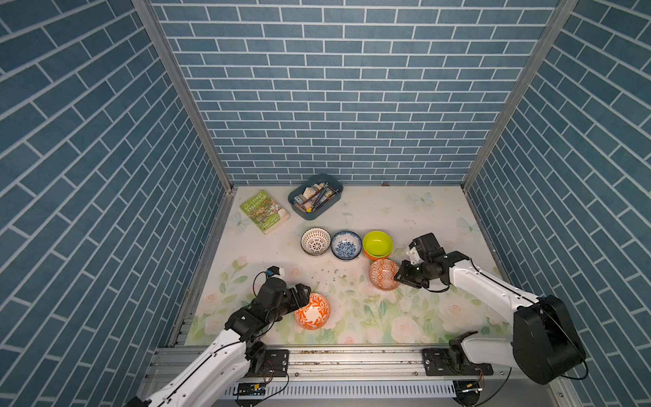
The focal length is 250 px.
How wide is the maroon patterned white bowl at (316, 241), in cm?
11.9
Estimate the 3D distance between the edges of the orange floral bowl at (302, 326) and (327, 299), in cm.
11.3
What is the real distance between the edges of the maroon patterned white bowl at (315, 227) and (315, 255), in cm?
11.1
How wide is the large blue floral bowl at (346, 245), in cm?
12.4
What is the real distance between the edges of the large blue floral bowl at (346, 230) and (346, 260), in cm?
11.6
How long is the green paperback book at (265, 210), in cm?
21.4
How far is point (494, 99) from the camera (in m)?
0.94
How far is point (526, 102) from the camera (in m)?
0.88
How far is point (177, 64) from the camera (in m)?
0.83
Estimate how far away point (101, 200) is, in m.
0.58
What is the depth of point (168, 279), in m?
0.83
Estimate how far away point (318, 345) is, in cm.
79.6
